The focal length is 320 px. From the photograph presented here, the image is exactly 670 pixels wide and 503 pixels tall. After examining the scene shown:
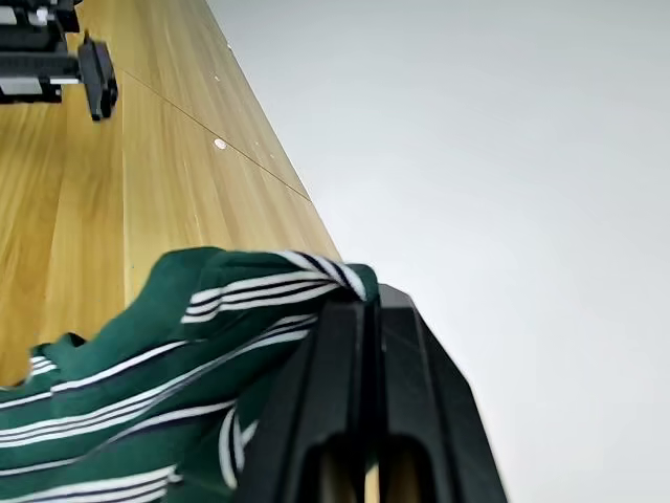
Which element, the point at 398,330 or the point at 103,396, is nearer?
the point at 398,330

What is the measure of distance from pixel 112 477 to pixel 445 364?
0.443 ft

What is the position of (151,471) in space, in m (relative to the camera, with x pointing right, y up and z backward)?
(-0.064, -0.067, -0.106)

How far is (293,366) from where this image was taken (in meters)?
0.07

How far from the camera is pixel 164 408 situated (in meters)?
0.11

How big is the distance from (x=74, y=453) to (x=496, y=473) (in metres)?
0.21

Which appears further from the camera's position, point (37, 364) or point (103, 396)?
point (37, 364)

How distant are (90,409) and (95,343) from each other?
41 millimetres

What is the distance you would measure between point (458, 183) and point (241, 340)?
692 mm

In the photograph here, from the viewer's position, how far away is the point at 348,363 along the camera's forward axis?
66 millimetres

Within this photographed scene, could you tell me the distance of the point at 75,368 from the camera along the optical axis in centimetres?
15.0

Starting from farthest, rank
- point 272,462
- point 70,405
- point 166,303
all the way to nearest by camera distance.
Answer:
1. point 70,405
2. point 166,303
3. point 272,462

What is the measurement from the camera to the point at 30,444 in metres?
0.17

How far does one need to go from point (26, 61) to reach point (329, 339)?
0.27 meters

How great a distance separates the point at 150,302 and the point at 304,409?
0.09 metres

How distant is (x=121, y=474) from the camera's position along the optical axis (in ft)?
0.37

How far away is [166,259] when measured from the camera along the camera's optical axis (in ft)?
0.42

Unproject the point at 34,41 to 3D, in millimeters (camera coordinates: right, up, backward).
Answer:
(-194, 143, -192)

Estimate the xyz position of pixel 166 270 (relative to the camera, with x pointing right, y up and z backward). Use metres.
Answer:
(-0.068, 0.000, -0.122)

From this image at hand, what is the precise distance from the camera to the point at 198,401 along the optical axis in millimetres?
102

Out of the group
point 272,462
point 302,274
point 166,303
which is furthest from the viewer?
point 166,303

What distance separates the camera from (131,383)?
128 millimetres

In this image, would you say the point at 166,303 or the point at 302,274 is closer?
the point at 302,274
